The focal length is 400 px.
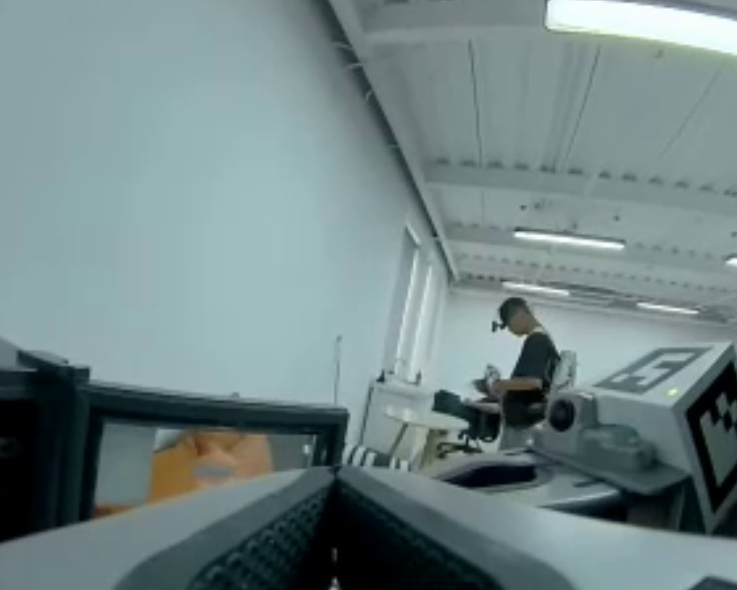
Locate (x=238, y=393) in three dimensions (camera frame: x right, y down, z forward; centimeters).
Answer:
(-53.4, 41.7, 157.3)

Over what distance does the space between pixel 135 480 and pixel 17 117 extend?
32.40 inches

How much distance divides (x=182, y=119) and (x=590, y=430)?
52.44 inches

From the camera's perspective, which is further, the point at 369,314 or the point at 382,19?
the point at 369,314

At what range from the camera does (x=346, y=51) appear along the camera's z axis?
7.041 feet

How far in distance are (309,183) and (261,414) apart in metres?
1.628

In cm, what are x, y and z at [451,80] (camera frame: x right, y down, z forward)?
(58.4, -143.9, 246.1)

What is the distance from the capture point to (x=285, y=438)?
528 mm

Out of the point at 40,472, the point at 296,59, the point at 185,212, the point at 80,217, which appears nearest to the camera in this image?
the point at 40,472

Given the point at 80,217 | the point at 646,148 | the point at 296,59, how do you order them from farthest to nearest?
the point at 646,148
the point at 296,59
the point at 80,217

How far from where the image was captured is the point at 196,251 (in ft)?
4.155

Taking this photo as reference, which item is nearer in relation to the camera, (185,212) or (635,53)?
(185,212)

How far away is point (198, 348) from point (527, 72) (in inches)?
95.86

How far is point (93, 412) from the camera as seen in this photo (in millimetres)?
360

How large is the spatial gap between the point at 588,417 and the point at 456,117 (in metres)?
3.075

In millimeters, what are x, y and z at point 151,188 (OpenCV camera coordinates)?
(-643, -315, 1049)

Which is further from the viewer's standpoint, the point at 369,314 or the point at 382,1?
the point at 369,314

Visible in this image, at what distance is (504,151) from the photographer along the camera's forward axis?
3168mm

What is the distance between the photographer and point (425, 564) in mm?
73

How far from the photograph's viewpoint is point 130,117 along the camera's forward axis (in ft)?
3.055

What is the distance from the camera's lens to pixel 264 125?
1.531 meters

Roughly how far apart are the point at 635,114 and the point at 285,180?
7.848 ft

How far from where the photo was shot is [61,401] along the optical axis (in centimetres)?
34.6
